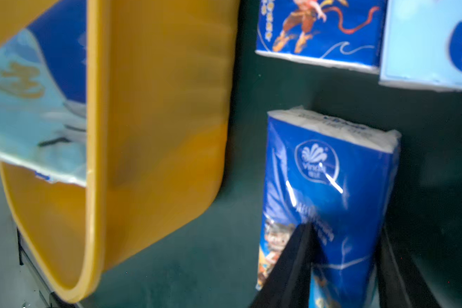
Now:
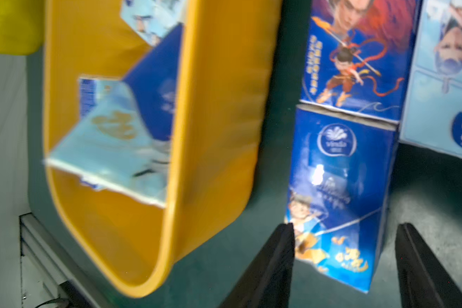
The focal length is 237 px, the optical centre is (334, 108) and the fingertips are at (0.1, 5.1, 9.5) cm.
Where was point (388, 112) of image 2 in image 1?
[358, 54]
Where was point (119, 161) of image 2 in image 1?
[19, 125]
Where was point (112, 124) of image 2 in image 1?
[8, 79]
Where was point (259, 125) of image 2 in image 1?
[226, 95]
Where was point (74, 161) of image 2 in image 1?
out of view
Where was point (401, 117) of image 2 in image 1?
[381, 50]
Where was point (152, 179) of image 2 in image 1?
[67, 150]
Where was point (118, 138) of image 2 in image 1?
[17, 96]
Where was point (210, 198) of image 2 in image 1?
[159, 180]
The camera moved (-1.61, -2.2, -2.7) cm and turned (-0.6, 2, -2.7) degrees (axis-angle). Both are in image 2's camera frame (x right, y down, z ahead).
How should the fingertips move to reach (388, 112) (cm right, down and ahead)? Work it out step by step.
In image 1: (358, 54)
Lens distortion: small
Without the rotation = (358, 54) rotated by (0.6, -2, 2.7) degrees = (352, 53)
Disparity in y = 53 - 112 = -59 px
Pixels from centre = 53 - 108 = -55 px
Depth = (focal length · move down - pixels from centre · move ahead) / disparity = (237 · (-2.2) - (-55) · (-2.7)) / (-59) = (-521.4 - 148.5) / (-59) = -669.9 / (-59) = 11.4 cm
Right of the camera = (x - centre x) · depth / focal length = (388 - 334) · 11.4 / 237 = 2.6 cm
Down from the camera = (y - centre y) · depth / focal length = (112 - 108) · 11.4 / 237 = 0.2 cm
Offset = (right, down, depth) - fingertips = (2.6, 0.2, 11.4) - (0.1, 5.1, 9.5) = (2.5, -4.9, 1.9) cm
Is that point where the fingertips would close? no
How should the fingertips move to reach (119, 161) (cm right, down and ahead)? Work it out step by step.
In image 1: (19, 125)
Lens distortion: small
Without the rotation = (19, 125) rotated by (0.6, -2, 2.7) degrees = (-5, 108)
Disparity in x = -5 - 119 = -124 px
Pixels from centre = -5 - 334 = -339 px
Depth = (focal length · move right - pixels from centre · move ahead) / disparity = (237 · (-1.61) - (-339) · (-2.7)) / (-124) = (-381.57 - 915.3) / (-124) = -1296.87 / (-124) = 10.5 cm
Right of the camera ≈ -9.6 cm
Down from the camera ≈ 2.2 cm
Offset = (right, down, depth) - fingertips = (-9.6, 2.2, 10.5) - (0.1, 5.1, 9.5) = (-9.7, -2.9, 1.0) cm
Is that point where the fingertips would close? no
